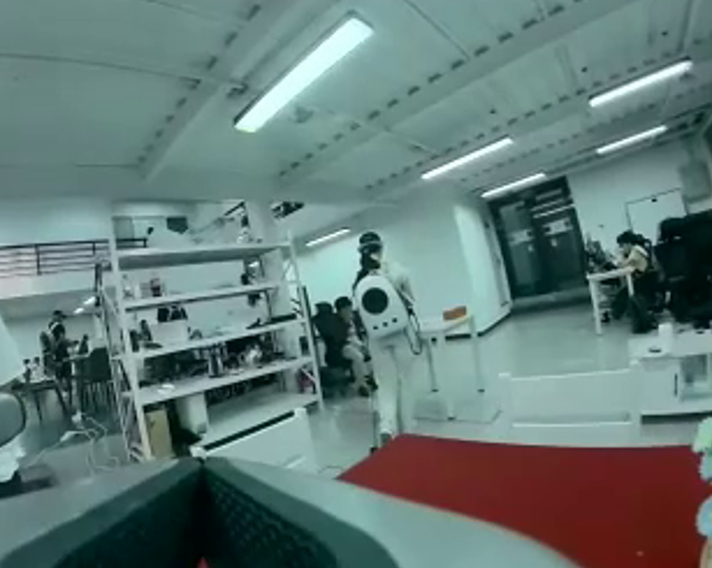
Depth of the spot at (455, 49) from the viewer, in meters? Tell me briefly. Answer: The depth at the spot at (455, 49) is 2.76 metres.
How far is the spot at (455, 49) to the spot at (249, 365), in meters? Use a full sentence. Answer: The spot at (455, 49) and the spot at (249, 365) are 3.35 metres apart.
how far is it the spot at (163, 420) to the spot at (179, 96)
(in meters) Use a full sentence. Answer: The 3D distance between the spot at (163, 420) and the spot at (179, 96) comes to 2.51 metres.
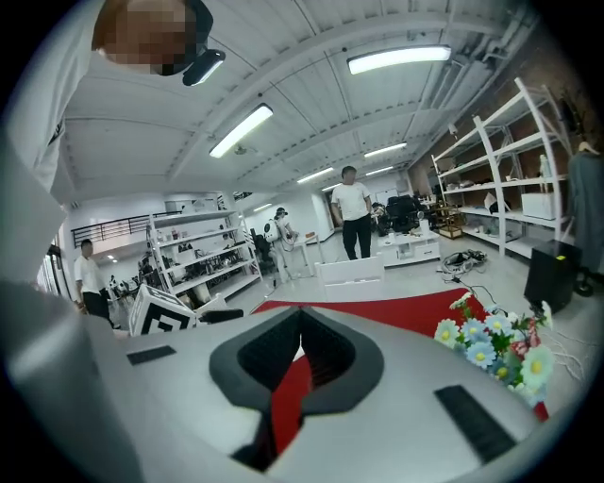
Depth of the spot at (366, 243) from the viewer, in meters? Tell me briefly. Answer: The depth at the spot at (366, 243) is 2.19 metres.
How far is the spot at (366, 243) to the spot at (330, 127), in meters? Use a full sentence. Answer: The spot at (366, 243) and the spot at (330, 127) are 2.41 metres apart.
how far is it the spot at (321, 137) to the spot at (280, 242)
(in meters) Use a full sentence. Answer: The 3D distance between the spot at (321, 137) and the spot at (280, 242) comes to 2.39 metres.
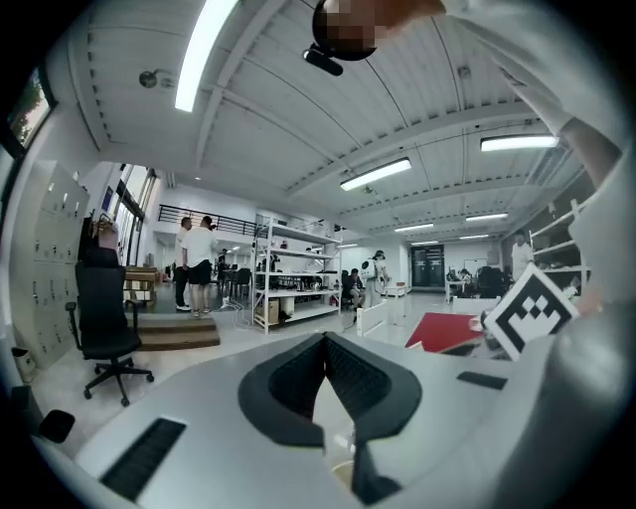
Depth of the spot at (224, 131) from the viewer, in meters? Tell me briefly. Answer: The depth at the spot at (224, 131) is 1.47 metres.
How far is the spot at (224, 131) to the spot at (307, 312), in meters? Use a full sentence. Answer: The spot at (224, 131) and the spot at (307, 312) are 3.46 metres apart.
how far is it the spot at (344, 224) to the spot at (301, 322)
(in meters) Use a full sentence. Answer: The 3D distance between the spot at (344, 224) and the spot at (301, 322) comes to 3.19 metres.
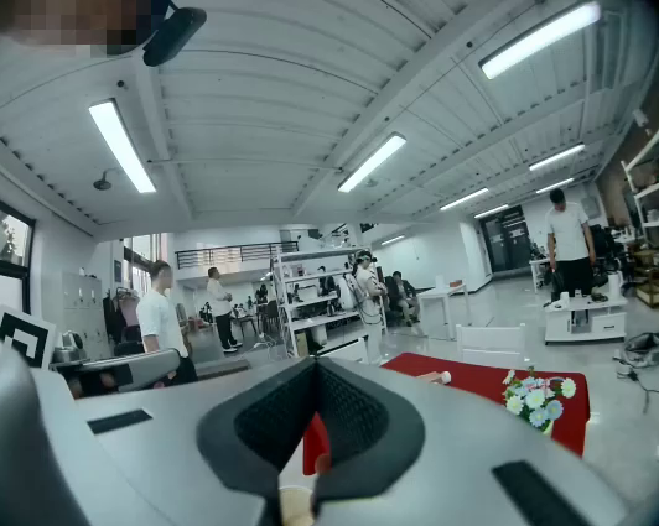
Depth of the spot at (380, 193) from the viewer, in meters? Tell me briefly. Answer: The depth at the spot at (380, 193) is 3.78 metres.
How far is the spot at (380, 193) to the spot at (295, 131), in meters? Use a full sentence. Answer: The spot at (380, 193) and the spot at (295, 131) are 2.49 metres apart.
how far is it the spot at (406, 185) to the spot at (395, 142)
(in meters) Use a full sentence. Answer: The 3D distance between the spot at (406, 185) and the spot at (395, 142) comes to 1.96 metres.
